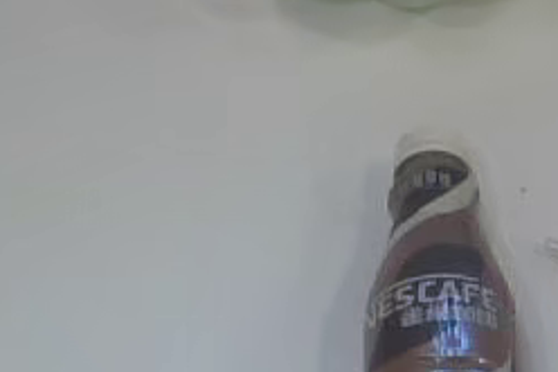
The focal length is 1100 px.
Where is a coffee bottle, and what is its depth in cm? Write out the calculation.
Location: (444, 346)
Endpoints: (363, 333), (516, 333)
Apparent size = 516 - 363 = 153 px
True size ≈ 5.5 cm
Distance = focal length × true size / apparent size = 1100 × 5.5 / 153 = 39.5 cm
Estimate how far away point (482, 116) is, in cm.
51.2
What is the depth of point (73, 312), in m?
0.454
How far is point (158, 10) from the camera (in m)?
0.548
